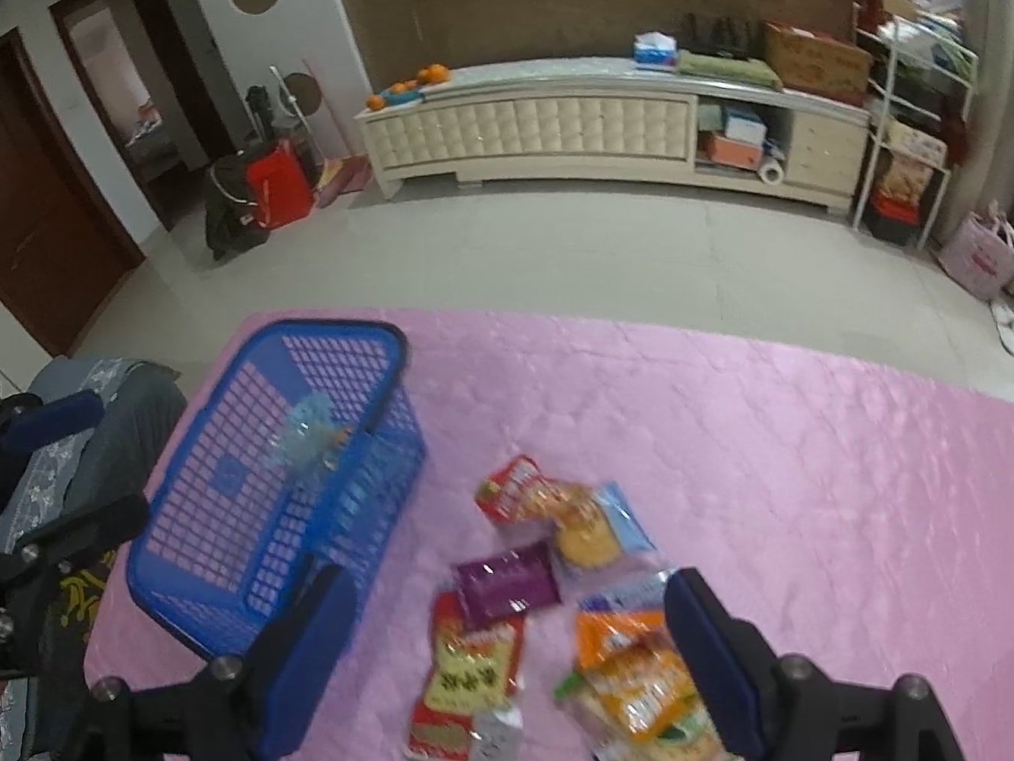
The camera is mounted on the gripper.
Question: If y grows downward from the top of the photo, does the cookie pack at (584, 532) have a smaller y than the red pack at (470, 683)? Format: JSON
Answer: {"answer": "yes"}

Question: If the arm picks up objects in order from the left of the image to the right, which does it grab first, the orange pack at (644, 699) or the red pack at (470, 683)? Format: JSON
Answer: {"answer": "the red pack"}

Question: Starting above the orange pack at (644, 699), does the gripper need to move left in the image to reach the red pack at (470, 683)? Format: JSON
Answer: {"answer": "yes"}

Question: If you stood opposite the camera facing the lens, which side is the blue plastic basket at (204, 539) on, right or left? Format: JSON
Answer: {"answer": "right"}

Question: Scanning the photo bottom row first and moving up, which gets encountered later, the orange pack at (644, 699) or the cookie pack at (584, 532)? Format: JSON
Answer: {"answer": "the cookie pack"}

